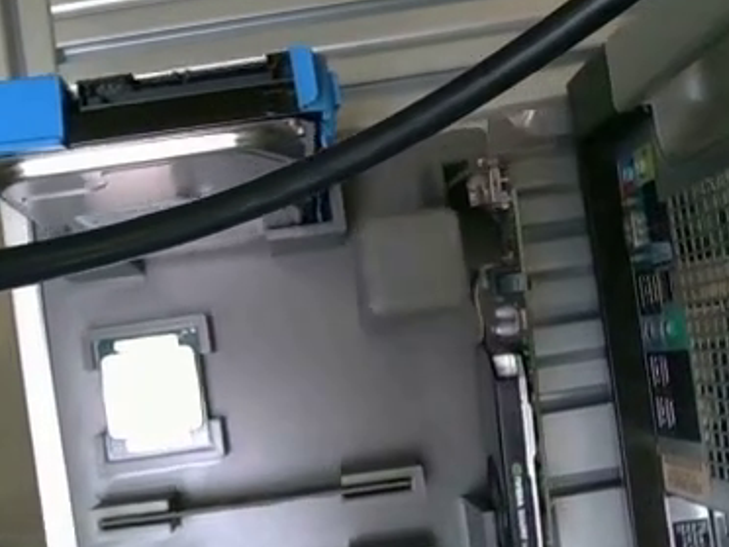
[request] The gray parts tray at (294,371) and the spot at (567,436): distance? A rough figure will do.
[reply] ~13 centimetres
[request] How far from the spot at (40,451) is the spot at (673,467)? A rough figure will do.
[reply] Just about 28 centimetres.
[request] Report the point-to-point distance between the spot at (604,504) and the spot at (328,91). A rough figure will do.
[reply] Around 25 centimetres, point to point.
